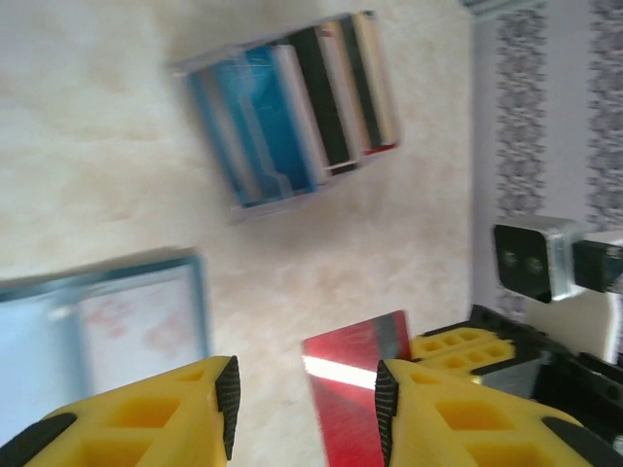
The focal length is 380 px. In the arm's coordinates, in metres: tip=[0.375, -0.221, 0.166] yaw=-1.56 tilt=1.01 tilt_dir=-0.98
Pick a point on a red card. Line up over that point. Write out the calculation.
Red card: pixel (341, 357)
Going straight down, the gripper lands at: (61, 311)
Offset right in the picture ≈ 0.079 m
Offset up in the picture ≈ -0.020 m
Picture right, in the arm's axes = (cos(yaw), sin(yaw)) = (cos(-1.56), sin(-1.56)) = (0.011, -1.000)
Picture up, in the arm's axes = (-sin(yaw), cos(yaw)) = (1.000, 0.011)
Move = offset right × picture right + offset up × picture up = 0.079 × (0.011, -1.000) + (-0.020) × (1.000, 0.011) = (-0.019, -0.079) m
Target = tip + move = (0.375, -0.221) + (-0.019, -0.079) = (0.356, -0.300) m
Distance to move = √((-0.019)² + (-0.079)²) = 0.081 m
Lined up before moving (within 0.02 m)? 0.081 ≥ 0.02, so no
